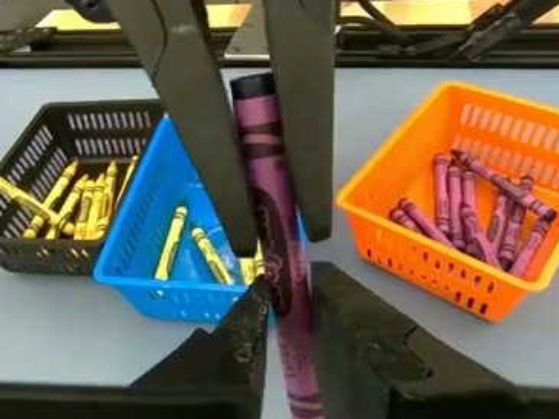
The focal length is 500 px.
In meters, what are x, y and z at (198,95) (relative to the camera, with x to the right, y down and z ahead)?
(-0.015, -0.021, 0.089)

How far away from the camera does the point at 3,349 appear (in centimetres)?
29.5

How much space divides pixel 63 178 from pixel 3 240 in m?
0.11

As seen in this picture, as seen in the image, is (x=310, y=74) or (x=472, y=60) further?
(x=472, y=60)

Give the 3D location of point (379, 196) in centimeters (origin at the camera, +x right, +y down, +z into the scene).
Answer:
(6.3, -0.9, 33.1)

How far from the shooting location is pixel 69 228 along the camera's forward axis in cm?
35.3

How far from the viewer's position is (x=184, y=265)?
334 mm

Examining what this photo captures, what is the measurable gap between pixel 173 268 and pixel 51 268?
83mm

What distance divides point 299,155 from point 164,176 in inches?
10.69

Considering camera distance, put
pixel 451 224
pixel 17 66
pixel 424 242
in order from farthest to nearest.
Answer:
pixel 17 66
pixel 451 224
pixel 424 242

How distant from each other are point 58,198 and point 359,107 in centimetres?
26.5

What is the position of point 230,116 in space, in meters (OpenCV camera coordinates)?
(-0.009, -0.017, 0.091)

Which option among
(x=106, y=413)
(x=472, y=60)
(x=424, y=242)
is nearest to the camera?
(x=106, y=413)

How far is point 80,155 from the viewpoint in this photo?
41.5 centimetres

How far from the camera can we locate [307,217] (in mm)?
94

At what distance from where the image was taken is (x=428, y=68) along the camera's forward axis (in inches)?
18.55

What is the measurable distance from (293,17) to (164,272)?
25.8 centimetres

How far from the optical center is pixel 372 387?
0.217 ft

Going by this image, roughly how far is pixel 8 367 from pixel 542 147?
37.5 cm

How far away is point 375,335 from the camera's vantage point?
7.3 centimetres

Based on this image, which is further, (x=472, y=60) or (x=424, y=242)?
(x=472, y=60)

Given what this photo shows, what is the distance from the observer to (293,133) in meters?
0.09

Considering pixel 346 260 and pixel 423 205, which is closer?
pixel 346 260
